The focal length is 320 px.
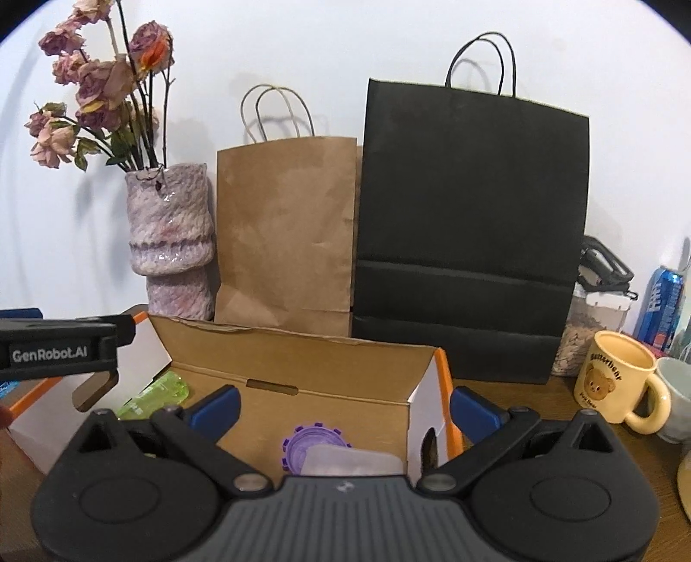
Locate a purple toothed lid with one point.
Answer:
(312, 440)

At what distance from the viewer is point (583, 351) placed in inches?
13.01

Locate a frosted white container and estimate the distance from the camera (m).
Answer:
(350, 460), 0.181 m

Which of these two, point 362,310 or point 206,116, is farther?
point 206,116

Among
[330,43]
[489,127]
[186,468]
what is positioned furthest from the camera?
[330,43]

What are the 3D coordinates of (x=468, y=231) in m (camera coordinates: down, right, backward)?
(-0.083, 0.124, -0.306)

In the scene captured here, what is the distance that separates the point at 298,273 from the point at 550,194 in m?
0.308

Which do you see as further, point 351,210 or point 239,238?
point 239,238

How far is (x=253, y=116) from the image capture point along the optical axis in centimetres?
39.3

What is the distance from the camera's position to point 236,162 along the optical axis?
0.386m

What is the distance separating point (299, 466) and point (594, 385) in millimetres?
320

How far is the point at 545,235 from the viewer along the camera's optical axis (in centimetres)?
28.6

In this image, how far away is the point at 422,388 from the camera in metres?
0.287

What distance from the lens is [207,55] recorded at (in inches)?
14.06

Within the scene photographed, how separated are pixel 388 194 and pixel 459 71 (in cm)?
23.2

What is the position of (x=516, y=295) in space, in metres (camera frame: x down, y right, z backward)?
(-0.017, 0.184, -0.316)

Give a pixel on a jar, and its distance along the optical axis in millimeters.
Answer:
(596, 328), 315 millimeters

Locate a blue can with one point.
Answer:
[663,302]

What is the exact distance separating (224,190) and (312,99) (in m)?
0.178

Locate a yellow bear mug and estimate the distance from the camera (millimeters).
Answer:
(613, 382), 253 millimeters

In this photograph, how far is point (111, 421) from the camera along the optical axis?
68 mm

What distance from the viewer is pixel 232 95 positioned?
0.384m
